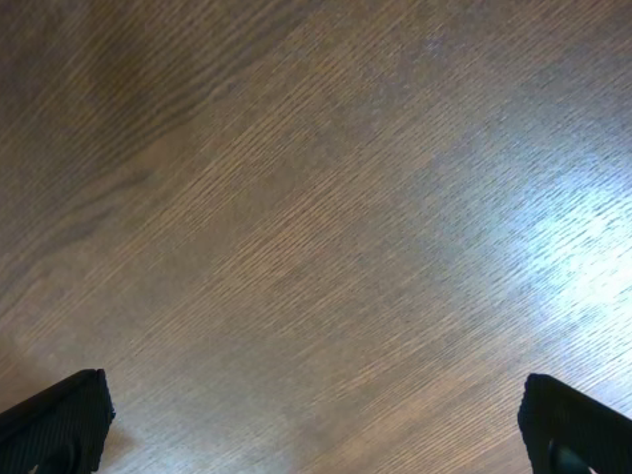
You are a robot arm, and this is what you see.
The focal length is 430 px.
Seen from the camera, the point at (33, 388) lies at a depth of 11.9 inches.
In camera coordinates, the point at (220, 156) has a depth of 9.7 inches.
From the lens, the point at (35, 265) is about 10.7 inches away.
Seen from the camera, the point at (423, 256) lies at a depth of 10.2 inches.
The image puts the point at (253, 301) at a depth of 10.7 inches.
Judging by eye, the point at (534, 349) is 10.8 inches from the camera.
